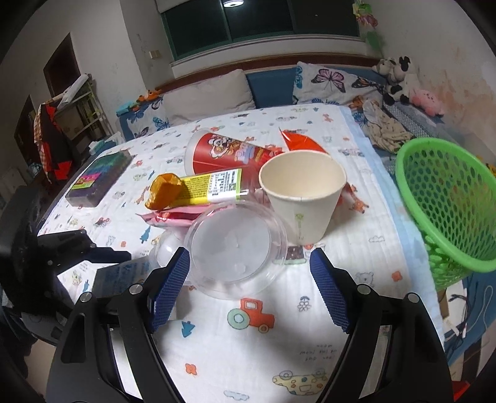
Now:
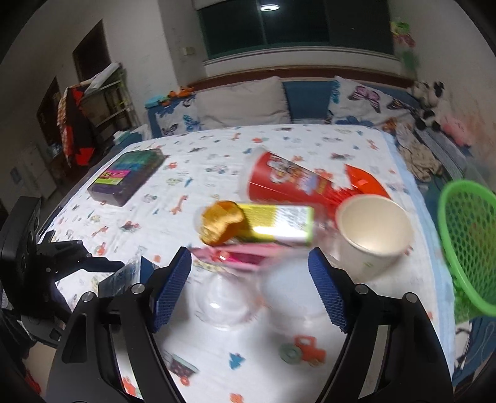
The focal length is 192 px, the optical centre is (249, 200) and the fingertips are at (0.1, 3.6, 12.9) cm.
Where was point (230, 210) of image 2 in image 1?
[171, 180]
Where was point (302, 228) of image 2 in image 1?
[231, 187]
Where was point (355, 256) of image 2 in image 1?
[282, 208]
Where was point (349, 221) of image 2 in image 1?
[274, 175]
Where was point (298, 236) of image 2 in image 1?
[230, 196]
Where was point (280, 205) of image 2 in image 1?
[214, 172]
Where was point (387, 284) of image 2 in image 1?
[340, 243]
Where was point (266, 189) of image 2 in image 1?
[208, 165]
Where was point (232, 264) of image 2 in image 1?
[172, 222]
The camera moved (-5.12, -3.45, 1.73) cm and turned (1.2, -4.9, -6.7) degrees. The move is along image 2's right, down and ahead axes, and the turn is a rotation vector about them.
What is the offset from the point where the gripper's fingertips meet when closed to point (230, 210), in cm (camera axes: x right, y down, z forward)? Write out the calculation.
In image 1: (171, 180)
Lens distortion: too large to triangulate
Depth by eye: about 18.3 cm
Right of the camera = (x - centre x) * depth / focal length = (230 - 249) * 18.3 / 192 = -1.8 cm
Down from the camera = (y - centre y) * depth / focal length = (210 - 200) * 18.3 / 192 = 1.0 cm
Offset = (right, down, depth) - fingertips = (-1.8, 1.0, 18.3) - (0.1, 3.6, 12.9) = (-1.9, -2.6, 5.4) cm
Would closing now pinch that exact spot? no
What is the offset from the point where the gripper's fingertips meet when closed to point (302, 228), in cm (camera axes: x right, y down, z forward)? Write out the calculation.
In image 1: (231, 187)
Lens distortion: small
Without the rotation = (231, 187) rotated by (-1.2, 4.9, 6.7) degrees = (249, 190)
Shift in x = 249 - 302 = -53 px
Pixels from centre = 249 - 249 = 0 px
Depth = (focal length * move right - pixels from centre * move ahead) / shift = (192 * (-5.12) - 0 * 1.73) / (-53) = (-983.04 - 0) / (-53) = -983.04 / (-53) = 18.5 cm
Right of the camera = (x - centre x) * depth / focal length = (302 - 249) * 18.5 / 192 = 5.1 cm
Down from the camera = (y - centre y) * depth / focal length = (228 - 200) * 18.5 / 192 = 2.7 cm
Offset = (right, down, depth) - fingertips = (5.1, 2.7, 18.5) - (0.1, 3.6, 12.9) = (5.0, -0.9, 5.6) cm
Would closing now pinch that exact spot? no
